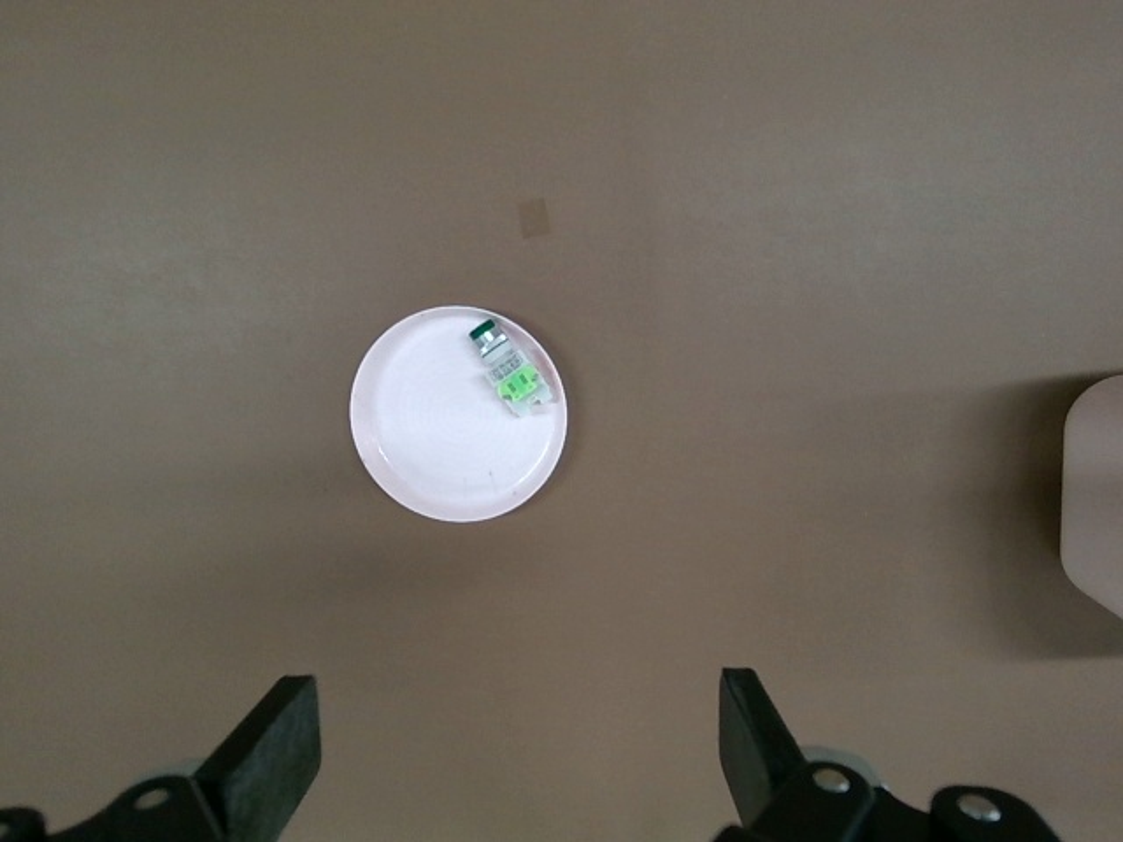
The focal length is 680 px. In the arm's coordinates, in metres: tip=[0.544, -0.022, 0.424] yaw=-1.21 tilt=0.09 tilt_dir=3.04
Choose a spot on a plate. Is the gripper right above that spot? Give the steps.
Plate: pixel (443, 446)
Where the gripper would land: (574, 418)
Error right in the image ≈ -0.115 m
Error up in the image ≈ -0.023 m
Image right, in the arm's axes = (cos(yaw), sin(yaw)) = (cos(-1.21), sin(-1.21)) = (0.353, -0.936)
Image up, in the arm's axes = (-sin(yaw), cos(yaw)) = (0.936, 0.353)
Move = error right × image right + error up × image up = -0.115 × (0.353, -0.936) + (-0.023) × (0.936, 0.353) = (-0.062, 0.100) m
Goal = tip + move = (0.544, -0.022) + (-0.062, 0.100) = (0.482, 0.078) m
Distance to move = √((-0.062)² + 0.100²) = 0.118 m
Lined up (within 0.02 m)? 0.118 ≥ 0.02, so no
